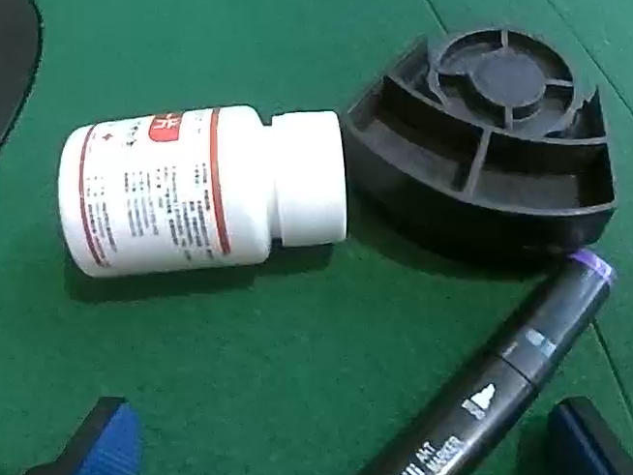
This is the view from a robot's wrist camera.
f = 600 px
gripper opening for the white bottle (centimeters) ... 3
